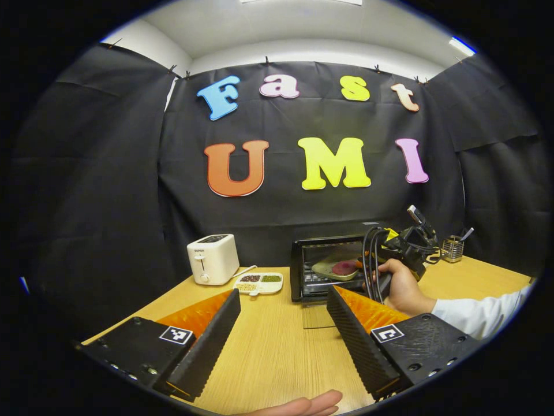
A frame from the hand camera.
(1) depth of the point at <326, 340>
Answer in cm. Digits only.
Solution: 24.2
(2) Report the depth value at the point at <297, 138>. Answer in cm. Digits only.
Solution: 80.8
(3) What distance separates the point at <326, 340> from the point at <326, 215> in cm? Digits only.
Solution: 58.8
